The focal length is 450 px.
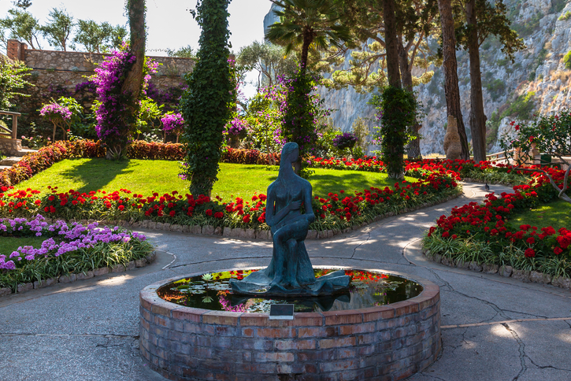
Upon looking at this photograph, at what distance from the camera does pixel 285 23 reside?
16.4m

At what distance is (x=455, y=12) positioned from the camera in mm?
22499

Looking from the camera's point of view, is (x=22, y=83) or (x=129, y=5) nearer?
(x=129, y=5)

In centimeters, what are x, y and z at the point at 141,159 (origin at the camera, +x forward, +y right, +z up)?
(1769, -555, 122)

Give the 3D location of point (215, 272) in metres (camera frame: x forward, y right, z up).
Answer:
(5.46, -0.83, -0.97)

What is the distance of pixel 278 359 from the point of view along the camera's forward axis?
3.34 meters

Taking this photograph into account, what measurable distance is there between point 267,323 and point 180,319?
0.73 m

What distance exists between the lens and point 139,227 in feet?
32.5

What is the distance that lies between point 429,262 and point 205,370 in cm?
481

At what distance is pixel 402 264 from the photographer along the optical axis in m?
7.05

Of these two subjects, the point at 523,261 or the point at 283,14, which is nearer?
the point at 523,261

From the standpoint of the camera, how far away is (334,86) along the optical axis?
28585 mm

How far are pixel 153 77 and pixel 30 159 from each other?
1196 centimetres

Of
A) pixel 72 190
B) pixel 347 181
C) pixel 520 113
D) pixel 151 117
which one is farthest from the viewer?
pixel 520 113

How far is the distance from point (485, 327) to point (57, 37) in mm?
46064

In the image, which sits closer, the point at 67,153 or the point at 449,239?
the point at 449,239

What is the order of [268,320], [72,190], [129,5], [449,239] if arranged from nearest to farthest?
[268,320] < [449,239] < [72,190] < [129,5]

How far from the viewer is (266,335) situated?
132 inches

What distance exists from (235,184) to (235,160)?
5.39 metres

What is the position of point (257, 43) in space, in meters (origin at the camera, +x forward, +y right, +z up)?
(50.86, -3.19, 16.78)

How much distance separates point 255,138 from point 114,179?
8.19 metres

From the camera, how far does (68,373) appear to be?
365cm

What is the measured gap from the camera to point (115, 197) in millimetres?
10278
